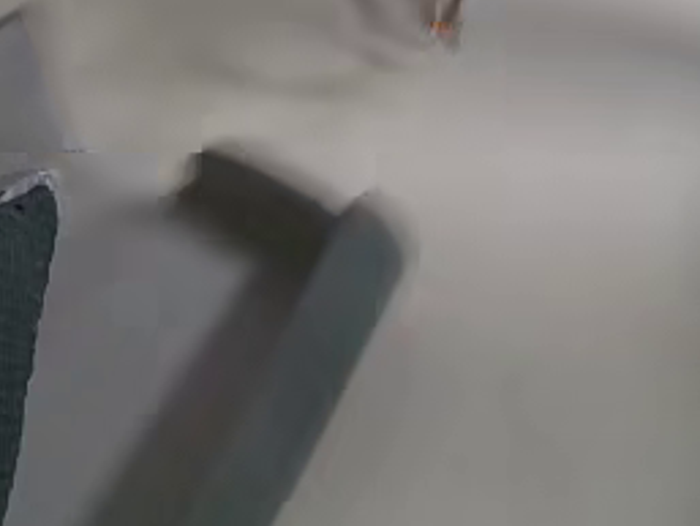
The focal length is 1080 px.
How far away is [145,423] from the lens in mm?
223

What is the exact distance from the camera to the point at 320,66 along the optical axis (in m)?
0.33

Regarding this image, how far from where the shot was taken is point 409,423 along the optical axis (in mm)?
239

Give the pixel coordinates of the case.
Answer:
(115, 358)

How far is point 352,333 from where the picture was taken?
219 mm

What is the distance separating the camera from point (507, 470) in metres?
0.24

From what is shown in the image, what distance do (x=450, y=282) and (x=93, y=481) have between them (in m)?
0.10

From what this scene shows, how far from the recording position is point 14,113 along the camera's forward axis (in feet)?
0.86

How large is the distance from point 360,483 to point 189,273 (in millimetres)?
64

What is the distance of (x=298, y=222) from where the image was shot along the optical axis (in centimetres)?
24.6

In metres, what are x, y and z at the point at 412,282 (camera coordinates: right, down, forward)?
(0.015, 0.004, 0.270)

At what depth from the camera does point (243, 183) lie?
248mm

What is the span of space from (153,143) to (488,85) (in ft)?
0.38

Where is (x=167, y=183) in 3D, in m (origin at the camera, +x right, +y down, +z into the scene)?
(-0.047, -0.020, 0.272)
